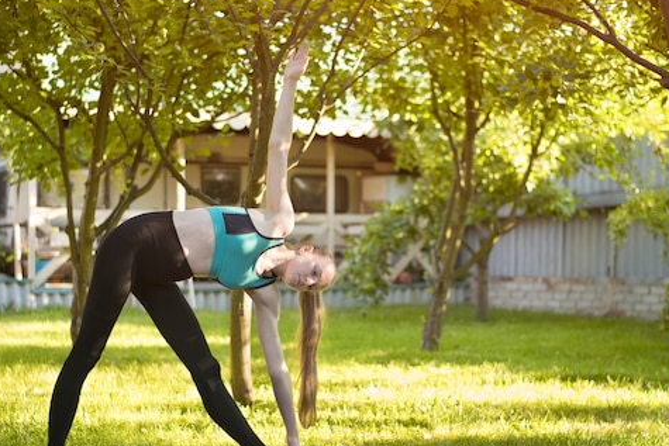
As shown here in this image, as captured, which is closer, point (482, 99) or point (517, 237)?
point (482, 99)

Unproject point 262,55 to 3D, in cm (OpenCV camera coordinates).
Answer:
(-46, -106, 685)

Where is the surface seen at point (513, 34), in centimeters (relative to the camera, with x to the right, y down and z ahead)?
(143, -150, 862)

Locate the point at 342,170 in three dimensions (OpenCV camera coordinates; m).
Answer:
(0.17, -1.07, 22.24)

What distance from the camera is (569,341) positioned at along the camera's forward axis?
12.8 metres

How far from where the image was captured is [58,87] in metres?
8.99

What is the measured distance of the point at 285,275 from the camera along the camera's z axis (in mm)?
4703

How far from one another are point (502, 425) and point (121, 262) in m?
2.91

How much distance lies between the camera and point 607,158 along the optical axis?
11.7 meters

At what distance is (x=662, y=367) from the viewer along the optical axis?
9.71m

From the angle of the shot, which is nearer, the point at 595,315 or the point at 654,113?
the point at 654,113

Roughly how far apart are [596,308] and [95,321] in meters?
14.2

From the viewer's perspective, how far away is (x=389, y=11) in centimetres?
770

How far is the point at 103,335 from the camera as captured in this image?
15.2ft

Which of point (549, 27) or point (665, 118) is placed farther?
point (665, 118)

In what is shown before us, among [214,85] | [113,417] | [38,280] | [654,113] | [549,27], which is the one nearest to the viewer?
[113,417]

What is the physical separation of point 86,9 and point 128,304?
1159 centimetres

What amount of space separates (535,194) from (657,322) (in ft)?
8.40

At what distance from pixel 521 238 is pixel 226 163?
579cm

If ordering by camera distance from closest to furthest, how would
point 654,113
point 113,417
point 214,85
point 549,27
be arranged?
point 113,417
point 549,27
point 214,85
point 654,113

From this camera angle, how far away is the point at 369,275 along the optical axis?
16.7 m

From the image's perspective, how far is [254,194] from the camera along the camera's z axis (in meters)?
7.02

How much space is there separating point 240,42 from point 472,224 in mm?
12827
